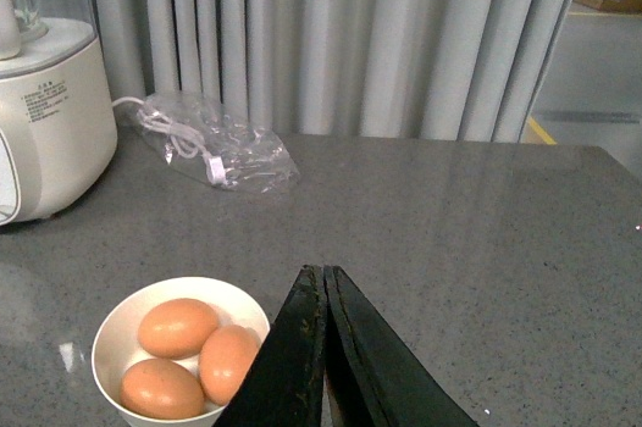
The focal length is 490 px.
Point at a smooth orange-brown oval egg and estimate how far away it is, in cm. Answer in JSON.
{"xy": [160, 389], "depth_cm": 29.8}
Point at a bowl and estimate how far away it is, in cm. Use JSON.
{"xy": [119, 350], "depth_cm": 34.4}
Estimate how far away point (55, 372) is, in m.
0.36
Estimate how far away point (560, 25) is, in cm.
61.3
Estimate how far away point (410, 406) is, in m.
0.06
